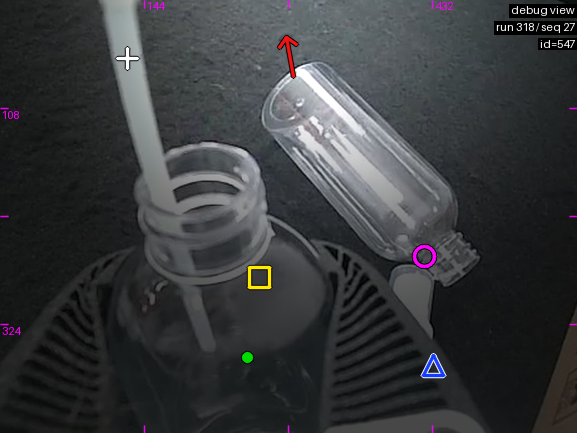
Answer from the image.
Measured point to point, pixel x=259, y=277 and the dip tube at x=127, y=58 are 4.6 centimetres apart.
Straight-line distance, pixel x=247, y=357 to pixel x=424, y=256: 14.4 centimetres.
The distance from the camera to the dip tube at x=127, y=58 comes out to 7.9 centimetres.
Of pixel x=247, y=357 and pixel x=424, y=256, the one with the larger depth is pixel x=424, y=256.
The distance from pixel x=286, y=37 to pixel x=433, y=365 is 27.5 centimetres.
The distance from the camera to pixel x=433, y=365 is 9.5 centimetres.
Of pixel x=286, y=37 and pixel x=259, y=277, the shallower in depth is pixel x=259, y=277.
